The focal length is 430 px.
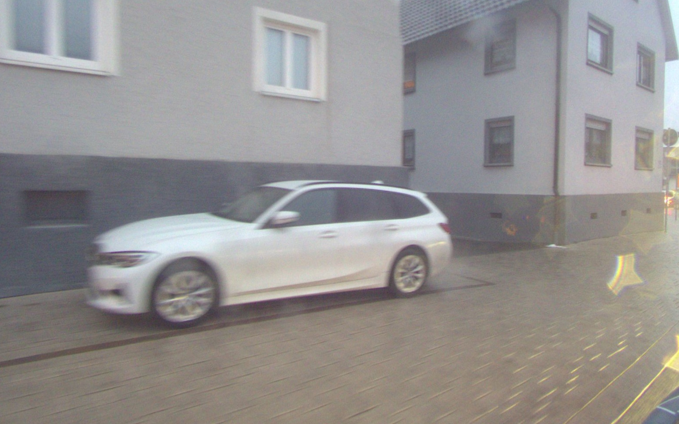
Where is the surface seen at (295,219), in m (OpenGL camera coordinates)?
(-0.49, -0.08, -4.71)

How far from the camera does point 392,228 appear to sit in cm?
546

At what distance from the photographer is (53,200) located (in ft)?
17.5

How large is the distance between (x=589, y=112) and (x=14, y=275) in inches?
536

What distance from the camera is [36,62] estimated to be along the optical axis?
16.7 ft

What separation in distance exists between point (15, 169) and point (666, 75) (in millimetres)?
20285

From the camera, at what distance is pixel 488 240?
1315 cm

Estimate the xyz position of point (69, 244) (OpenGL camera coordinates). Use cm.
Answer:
(-341, -40, -534)

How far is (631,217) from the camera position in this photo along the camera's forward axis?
47.6 feet

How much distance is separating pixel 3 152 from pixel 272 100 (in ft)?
11.9

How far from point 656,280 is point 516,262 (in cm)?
222

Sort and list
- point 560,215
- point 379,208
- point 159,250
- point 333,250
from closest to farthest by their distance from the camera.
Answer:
1. point 159,250
2. point 333,250
3. point 379,208
4. point 560,215

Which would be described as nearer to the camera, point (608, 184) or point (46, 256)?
point (46, 256)

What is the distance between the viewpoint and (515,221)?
12.8 metres

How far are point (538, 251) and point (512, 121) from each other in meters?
4.59

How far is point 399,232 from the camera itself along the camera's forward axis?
18.1ft

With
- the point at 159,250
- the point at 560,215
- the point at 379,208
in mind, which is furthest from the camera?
the point at 560,215

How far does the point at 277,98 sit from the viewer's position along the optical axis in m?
6.87

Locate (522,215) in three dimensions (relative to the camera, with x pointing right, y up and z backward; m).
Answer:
(5.39, -0.08, -12.93)

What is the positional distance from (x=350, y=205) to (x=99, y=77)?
12.0ft

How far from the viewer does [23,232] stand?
508cm

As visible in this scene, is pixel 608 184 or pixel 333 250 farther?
pixel 608 184

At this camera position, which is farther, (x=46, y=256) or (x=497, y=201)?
(x=497, y=201)
